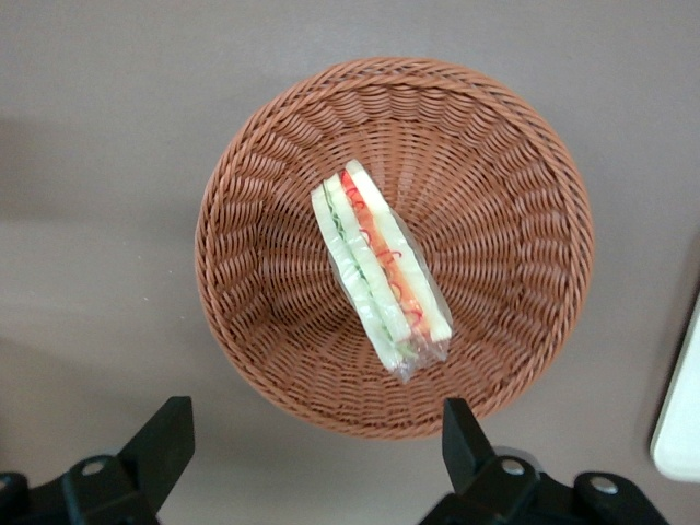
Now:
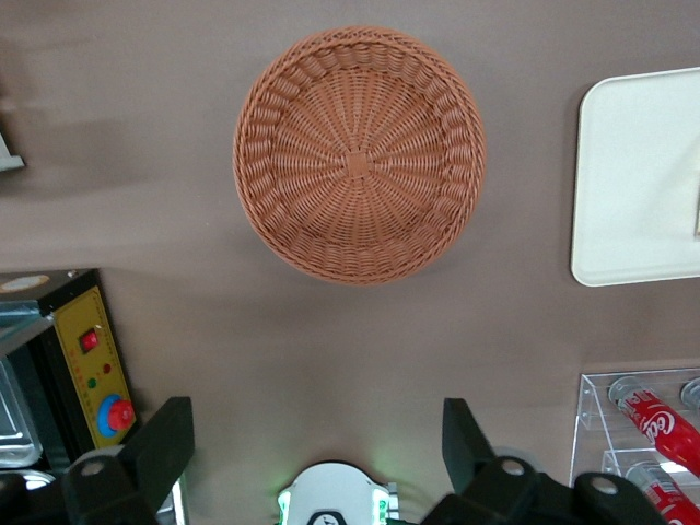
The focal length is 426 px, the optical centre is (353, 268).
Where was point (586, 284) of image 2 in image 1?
[666, 471]
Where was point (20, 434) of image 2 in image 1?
out of view
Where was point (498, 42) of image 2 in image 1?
[623, 125]
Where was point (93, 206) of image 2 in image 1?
out of view
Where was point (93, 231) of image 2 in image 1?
out of view
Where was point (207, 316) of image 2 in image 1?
[122, 425]
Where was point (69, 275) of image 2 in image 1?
out of view
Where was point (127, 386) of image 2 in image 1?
out of view
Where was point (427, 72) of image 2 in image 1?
[526, 152]
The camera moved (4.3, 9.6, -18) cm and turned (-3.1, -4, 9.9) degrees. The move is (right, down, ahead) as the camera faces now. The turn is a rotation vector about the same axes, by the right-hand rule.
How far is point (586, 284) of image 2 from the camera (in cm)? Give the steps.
In image 1: (666, 471)
Lens distortion: small
Without the rotation = (666, 471) rotated by (3.1, 4, -9.9) degrees = (737, 394)
Parallax in x = 737 − 586 = 151 px
Pixels from centre = 737 − 353 = 384 px
Depth = (focal length × move right − pixels from centre × move ahead) ÷ parallax = (426 × 4.3 − 384 × (-18)) ÷ 151 = (1831.8 − (-6912)) ÷ 151 = 8743.8 ÷ 151 = 57.9 cm
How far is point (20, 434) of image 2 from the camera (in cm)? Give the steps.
In image 1: out of view, so can't triangulate
Depth by eye ≈ 55.2 cm
